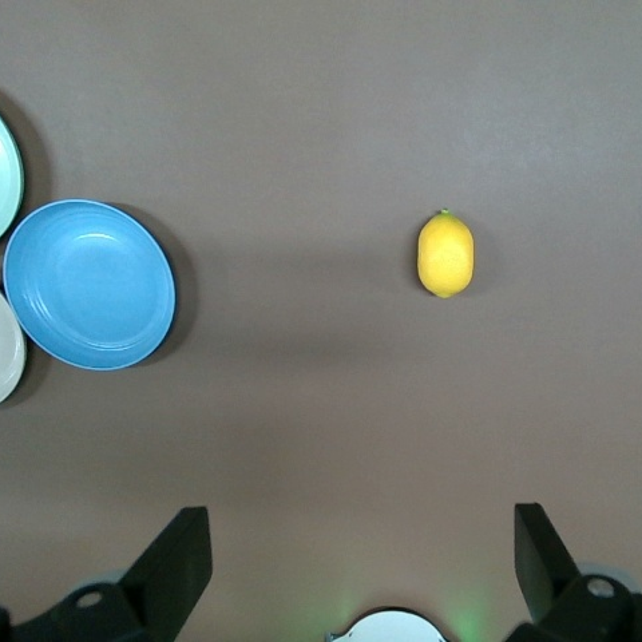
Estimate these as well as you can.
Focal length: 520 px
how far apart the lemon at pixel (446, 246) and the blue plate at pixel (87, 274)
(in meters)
0.415 m

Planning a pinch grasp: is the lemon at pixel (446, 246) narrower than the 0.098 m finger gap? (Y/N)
Y

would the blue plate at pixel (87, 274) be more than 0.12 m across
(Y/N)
Y

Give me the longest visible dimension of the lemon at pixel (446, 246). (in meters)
0.090 m

